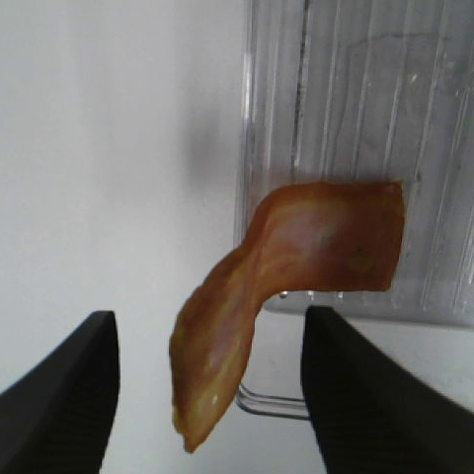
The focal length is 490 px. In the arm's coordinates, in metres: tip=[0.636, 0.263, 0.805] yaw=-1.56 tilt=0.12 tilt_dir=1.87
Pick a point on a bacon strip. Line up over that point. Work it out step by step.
Bacon strip: pixel (318, 236)
Going straight down, the gripper lands at: (207, 343)
Offset right in the image: about 0.034 m
Offset up in the image: about 0.000 m
Image right, in the arm's axes = (cos(yaw), sin(yaw)) = (cos(-1.56), sin(-1.56)) = (0.011, -1.000)
Image up, in the arm's axes = (-sin(yaw), cos(yaw)) = (1.000, 0.011)
Move = offset right * image right + offset up * image up = 0.034 * (0.011, -1.000) + 0.000 * (1.000, 0.011) = (0.000, -0.034) m
Goal = tip + move = (0.636, 0.263) + (0.000, -0.034) = (0.636, 0.229) m
Distance to move = sqrt(0.000^2 + (-0.034)^2) = 0.034 m
Lined up before moving (within 0.02 m)? 0.034 >= 0.02, so no
